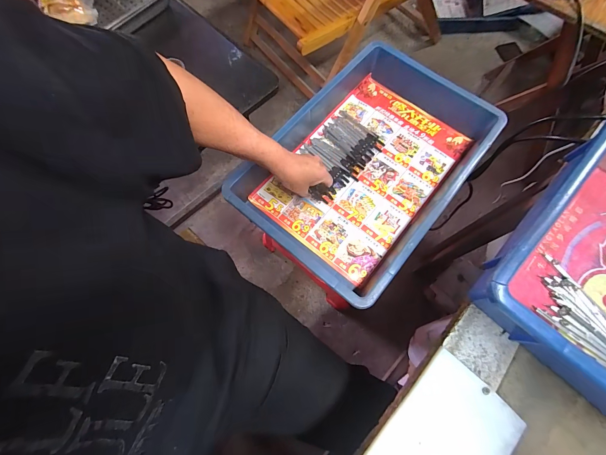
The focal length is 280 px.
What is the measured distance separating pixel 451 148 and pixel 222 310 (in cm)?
50.5

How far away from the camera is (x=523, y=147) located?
90.8 centimetres

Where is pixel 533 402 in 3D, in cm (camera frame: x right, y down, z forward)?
(22.1, 16.8, 27.3)

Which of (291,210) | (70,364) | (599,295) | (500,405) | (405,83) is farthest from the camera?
(405,83)

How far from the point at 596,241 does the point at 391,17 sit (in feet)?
4.392

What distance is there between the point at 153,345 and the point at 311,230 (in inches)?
13.28

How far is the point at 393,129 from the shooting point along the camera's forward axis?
0.566m

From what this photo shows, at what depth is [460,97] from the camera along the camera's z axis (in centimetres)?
51.9

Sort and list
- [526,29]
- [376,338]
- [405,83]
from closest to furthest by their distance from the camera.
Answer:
[405,83], [376,338], [526,29]

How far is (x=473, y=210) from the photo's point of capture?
0.980 meters

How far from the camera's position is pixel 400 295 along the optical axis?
884mm

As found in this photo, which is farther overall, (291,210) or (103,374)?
(291,210)

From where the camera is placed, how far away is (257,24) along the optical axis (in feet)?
3.791

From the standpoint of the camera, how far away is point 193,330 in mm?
247

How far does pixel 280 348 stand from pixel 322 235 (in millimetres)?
198

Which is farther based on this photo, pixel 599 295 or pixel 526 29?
pixel 526 29

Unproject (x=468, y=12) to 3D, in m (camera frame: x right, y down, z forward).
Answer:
(0.729, -0.944, 1.252)

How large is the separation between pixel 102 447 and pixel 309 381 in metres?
0.269

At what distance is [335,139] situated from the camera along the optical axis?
21.88 inches

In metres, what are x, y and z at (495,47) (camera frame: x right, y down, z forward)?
(0.804, -0.753, 1.186)

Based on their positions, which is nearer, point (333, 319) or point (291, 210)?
point (291, 210)

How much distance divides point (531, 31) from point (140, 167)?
1.617 meters

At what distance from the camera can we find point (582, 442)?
263mm
